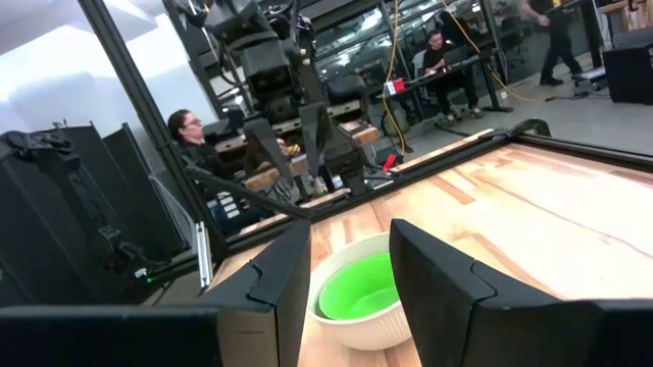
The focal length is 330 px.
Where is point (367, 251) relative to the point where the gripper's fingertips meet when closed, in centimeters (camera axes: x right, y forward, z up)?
(4.1, 30.3, -6.6)

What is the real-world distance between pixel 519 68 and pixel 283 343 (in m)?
4.727

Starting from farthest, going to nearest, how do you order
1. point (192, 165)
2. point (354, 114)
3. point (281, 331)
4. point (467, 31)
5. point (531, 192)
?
point (467, 31), point (192, 165), point (531, 192), point (354, 114), point (281, 331)

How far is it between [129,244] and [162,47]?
122.34 inches

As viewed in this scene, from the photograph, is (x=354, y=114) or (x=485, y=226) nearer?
(x=354, y=114)

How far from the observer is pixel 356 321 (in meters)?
0.282

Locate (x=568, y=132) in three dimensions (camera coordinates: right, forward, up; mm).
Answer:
(1958, 2655, 412)

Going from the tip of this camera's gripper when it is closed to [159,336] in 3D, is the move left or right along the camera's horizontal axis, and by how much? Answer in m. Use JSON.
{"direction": "left", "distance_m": 0.027}

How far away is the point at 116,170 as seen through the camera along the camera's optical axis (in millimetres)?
2927

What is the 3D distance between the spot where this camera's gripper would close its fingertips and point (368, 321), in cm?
19.7

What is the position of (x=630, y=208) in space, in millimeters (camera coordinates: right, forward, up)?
(360, 390, -30)

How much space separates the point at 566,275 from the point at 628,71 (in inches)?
130.32

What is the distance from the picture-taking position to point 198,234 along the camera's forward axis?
2.495ft

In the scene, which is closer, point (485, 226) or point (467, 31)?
point (485, 226)

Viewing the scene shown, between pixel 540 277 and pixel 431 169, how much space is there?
1.450 ft

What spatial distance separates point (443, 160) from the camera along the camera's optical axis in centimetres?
79.1

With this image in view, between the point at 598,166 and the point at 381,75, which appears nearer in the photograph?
the point at 598,166

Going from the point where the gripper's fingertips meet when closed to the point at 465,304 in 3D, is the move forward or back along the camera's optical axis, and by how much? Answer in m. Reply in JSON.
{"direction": "back", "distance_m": 0.047}

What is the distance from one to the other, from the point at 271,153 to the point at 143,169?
3226mm

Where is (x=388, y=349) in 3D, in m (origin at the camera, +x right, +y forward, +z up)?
(0.064, 0.339, -0.170)

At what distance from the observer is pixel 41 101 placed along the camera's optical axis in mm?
2866

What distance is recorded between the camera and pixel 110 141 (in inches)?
118.64

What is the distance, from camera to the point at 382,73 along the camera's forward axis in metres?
4.058

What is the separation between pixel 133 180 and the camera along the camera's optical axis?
3056 millimetres

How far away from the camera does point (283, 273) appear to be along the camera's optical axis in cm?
6.9

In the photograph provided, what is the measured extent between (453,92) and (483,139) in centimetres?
342.7

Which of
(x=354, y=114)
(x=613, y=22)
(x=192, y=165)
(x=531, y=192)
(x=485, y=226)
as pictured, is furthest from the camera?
(x=613, y=22)
